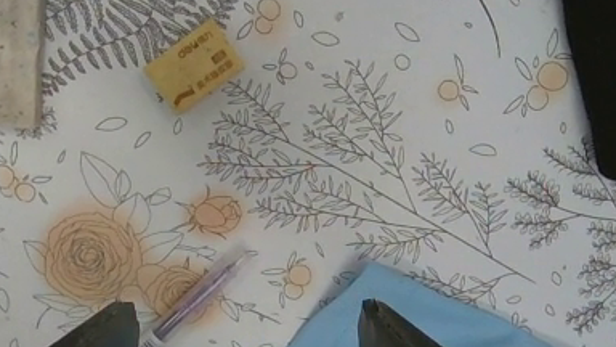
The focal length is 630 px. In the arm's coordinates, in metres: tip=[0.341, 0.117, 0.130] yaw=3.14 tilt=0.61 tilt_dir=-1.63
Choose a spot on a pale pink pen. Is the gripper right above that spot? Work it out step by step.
Pale pink pen: pixel (222, 273)
Going straight down, the gripper lands at: (239, 206)
Error right in the picture ≈ -0.007 m
Error up in the picture ≈ -0.027 m
Picture right, in the arm's axes = (cos(yaw), sin(yaw)) = (cos(3.14), sin(3.14)) = (-1.000, 0.002)
Picture up, in the arm's axes = (-sin(yaw), cos(yaw)) = (-0.002, -1.000)
Move = error right × picture right + error up × picture up = -0.007 × (-1.000, 0.002) + (-0.027) × (-0.002, -1.000) = (0.007, 0.027) m
New position = tip + move = (0.341, 0.117) + (0.007, 0.027) = (0.348, 0.144) m
Length of the move = √(0.007² + 0.027²) = 0.028 m
Lined up (within 0.02 m)? 0.028 ≥ 0.02, so no
